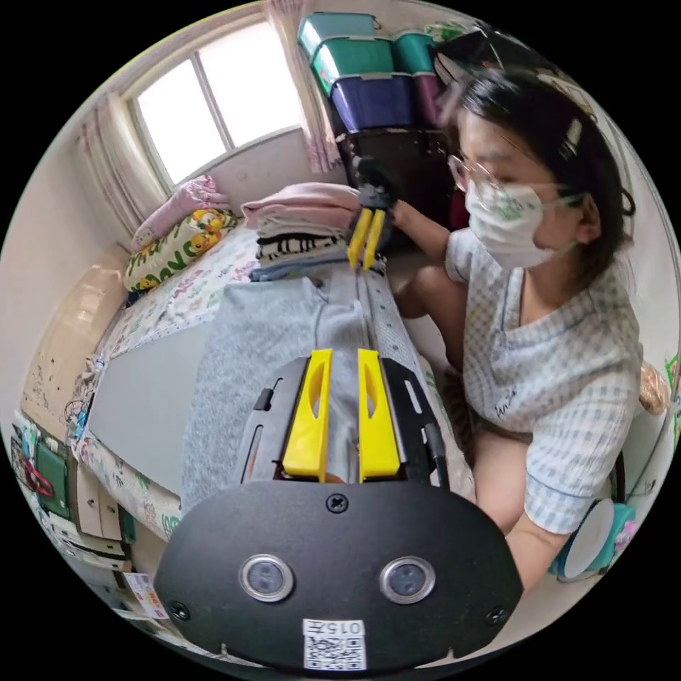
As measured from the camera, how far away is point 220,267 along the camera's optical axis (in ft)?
2.636

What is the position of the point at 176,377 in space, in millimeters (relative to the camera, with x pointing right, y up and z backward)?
(-475, -86, -444)

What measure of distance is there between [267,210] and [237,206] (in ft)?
4.817

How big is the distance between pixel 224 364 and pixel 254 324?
10.6cm

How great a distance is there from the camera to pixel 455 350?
1.806ft

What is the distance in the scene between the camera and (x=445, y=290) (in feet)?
1.594

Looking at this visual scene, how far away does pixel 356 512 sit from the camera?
4.3cm

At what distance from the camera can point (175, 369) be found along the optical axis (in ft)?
1.526

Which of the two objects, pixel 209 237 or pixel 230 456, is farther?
pixel 209 237

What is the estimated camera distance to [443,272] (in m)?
0.483

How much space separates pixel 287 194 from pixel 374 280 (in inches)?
14.98

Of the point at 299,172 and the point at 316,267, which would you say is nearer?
the point at 316,267

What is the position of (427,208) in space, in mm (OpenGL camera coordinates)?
(534, 879, -1010)

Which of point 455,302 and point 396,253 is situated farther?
point 396,253

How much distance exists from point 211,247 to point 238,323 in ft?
3.749

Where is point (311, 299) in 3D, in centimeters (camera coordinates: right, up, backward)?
(-6.5, 10.0, -40.3)

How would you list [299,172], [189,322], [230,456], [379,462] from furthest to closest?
[299,172]
[189,322]
[230,456]
[379,462]

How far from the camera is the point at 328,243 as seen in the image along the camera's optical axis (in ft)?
1.705

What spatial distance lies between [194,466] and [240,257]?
0.847m

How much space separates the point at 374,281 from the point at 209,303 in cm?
58.7

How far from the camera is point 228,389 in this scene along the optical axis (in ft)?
1.063

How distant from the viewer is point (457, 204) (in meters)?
0.844

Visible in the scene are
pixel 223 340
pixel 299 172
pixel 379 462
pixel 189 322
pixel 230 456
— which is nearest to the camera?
pixel 379 462
